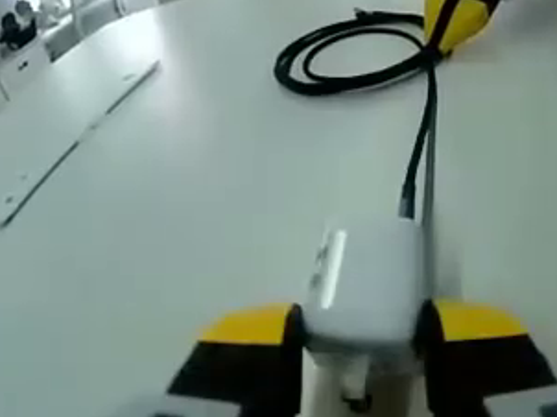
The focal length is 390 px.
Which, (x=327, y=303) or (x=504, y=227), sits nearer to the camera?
(x=327, y=303)

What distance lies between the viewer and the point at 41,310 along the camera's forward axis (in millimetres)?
212

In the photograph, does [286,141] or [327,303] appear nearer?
[327,303]

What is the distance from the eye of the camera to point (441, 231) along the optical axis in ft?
0.529

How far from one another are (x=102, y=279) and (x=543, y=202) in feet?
0.783

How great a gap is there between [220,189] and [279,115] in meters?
0.079

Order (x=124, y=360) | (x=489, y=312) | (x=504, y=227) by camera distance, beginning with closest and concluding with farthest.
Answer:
(x=489, y=312) → (x=504, y=227) → (x=124, y=360)

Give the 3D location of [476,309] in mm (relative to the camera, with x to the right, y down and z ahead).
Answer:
(51, 30, 94)

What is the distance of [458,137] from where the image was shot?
19.7 cm

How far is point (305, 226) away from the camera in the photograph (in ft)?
0.635

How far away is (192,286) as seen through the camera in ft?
0.624

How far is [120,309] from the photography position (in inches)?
7.66

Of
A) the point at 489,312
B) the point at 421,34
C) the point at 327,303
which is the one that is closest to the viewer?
the point at 489,312

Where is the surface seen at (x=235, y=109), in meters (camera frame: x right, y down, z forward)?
(-0.036, -0.079, 0.309)

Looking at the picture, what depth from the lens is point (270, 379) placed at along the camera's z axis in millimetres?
79

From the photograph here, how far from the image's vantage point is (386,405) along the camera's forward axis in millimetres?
120

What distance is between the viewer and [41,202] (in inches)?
12.43

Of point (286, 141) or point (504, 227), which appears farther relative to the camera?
point (286, 141)

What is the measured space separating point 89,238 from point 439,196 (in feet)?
0.734

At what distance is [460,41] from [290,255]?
0.200 metres

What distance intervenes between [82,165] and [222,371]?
1.052ft

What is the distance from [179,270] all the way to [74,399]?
0.309 ft

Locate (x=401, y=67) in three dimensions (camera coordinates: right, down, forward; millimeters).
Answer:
(88, -101, 257)
